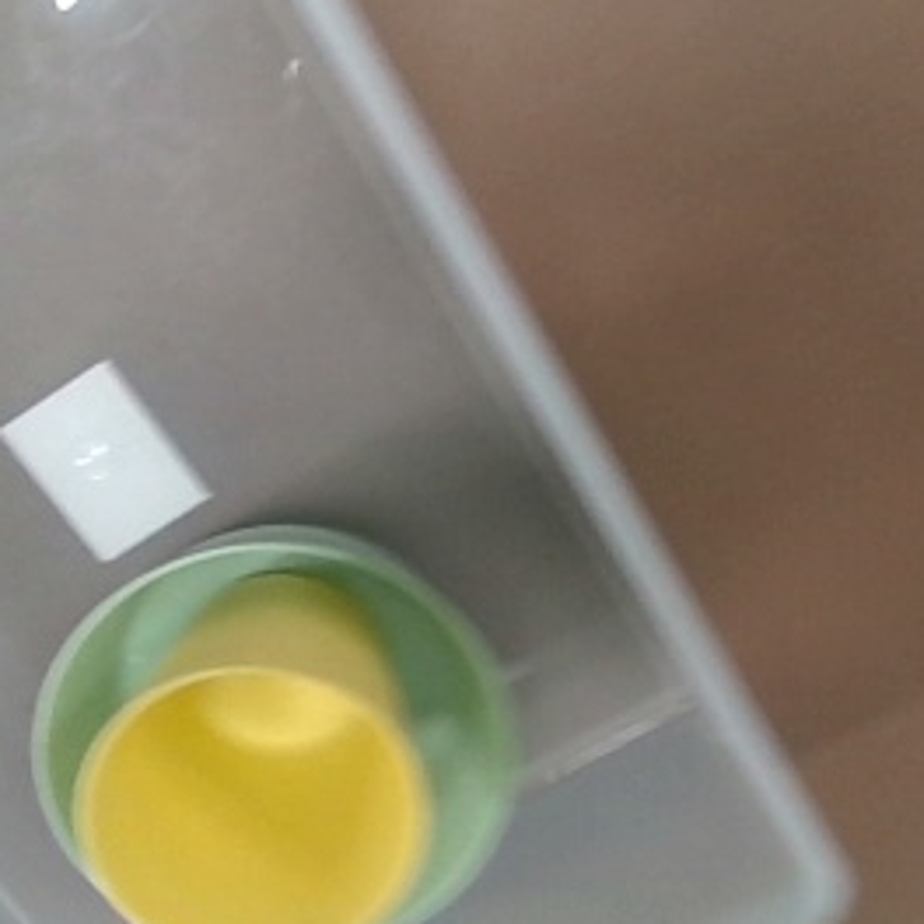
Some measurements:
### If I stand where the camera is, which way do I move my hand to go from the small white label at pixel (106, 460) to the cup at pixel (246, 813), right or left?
right

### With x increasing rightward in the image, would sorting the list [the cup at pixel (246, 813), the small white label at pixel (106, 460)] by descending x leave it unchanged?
yes

